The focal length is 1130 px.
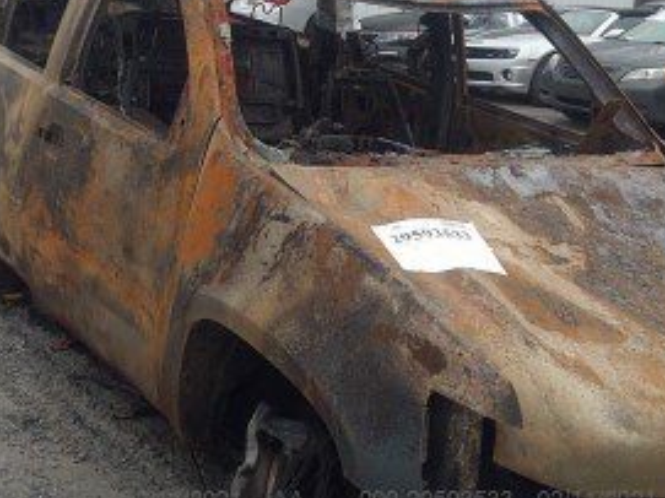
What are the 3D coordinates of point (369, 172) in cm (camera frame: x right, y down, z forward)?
(11, -23, 338)

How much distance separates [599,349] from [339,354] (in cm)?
66

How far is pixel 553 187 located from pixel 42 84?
6.50 feet

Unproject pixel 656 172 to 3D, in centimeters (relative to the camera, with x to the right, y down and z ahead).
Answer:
(114, -27, 394)

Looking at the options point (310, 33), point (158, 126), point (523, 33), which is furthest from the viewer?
point (523, 33)

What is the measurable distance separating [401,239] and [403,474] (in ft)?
2.20

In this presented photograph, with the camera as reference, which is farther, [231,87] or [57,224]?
[57,224]

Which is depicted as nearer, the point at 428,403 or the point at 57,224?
the point at 428,403

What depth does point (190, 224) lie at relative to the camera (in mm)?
3340

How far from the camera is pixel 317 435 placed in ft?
10.1

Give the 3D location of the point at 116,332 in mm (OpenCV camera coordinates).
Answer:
(-719, 276, 3773)

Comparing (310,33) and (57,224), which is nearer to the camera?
(57,224)

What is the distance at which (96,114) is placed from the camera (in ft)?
13.0

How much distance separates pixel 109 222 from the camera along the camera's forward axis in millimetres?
3761

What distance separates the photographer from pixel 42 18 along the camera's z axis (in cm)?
499

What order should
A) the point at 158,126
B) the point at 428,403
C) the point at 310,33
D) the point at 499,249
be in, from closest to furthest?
the point at 428,403, the point at 499,249, the point at 158,126, the point at 310,33

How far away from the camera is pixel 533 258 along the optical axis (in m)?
3.18

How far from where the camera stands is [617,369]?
276 cm

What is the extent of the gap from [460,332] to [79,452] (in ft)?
6.15

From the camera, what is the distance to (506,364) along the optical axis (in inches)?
103

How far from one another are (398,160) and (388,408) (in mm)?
1185

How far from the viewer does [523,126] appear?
16.1 ft

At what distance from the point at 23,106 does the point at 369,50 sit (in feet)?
5.43
